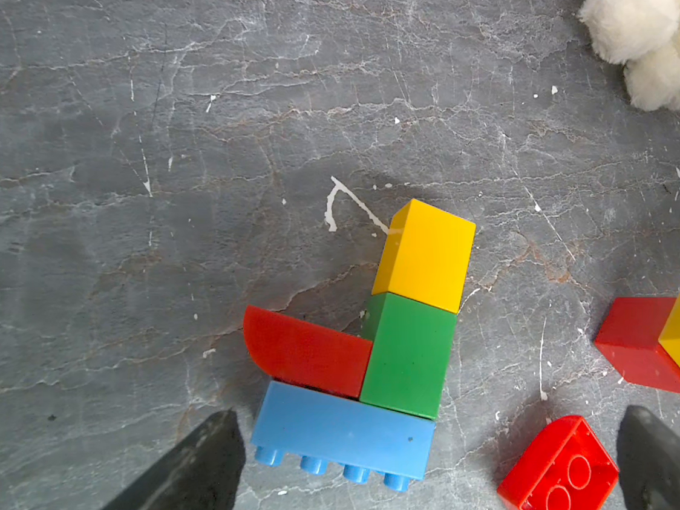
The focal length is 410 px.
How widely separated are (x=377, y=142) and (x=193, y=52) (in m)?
0.092

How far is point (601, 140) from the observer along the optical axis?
0.752 ft

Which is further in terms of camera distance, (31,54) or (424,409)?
(31,54)

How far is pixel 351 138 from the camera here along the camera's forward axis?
204mm

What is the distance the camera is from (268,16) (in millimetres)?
206

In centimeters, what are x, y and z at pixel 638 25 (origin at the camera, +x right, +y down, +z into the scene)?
(16.7, -12.1, 18.8)

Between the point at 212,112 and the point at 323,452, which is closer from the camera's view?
the point at 323,452

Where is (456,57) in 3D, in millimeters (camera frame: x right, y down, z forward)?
(68, -109, 220)

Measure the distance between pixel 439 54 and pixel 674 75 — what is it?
15.4 centimetres

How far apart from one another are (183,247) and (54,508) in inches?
3.50

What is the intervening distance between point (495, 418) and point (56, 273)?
0.192 metres

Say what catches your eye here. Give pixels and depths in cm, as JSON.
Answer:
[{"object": "long blue brick", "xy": [346, 430], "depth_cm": 15.6}, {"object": "yellow brick", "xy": [428, 253], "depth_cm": 16.8}, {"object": "green brick", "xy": [406, 357], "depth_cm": 16.2}, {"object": "curved red brick", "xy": [302, 348], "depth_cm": 15.7}]

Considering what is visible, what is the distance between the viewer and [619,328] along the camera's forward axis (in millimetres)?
195

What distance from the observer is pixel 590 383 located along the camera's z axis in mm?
205

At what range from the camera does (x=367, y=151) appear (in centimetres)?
20.4

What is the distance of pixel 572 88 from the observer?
23.1cm

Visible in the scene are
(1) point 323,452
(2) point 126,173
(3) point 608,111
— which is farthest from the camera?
(3) point 608,111

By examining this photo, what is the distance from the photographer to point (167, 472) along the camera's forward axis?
8.7cm
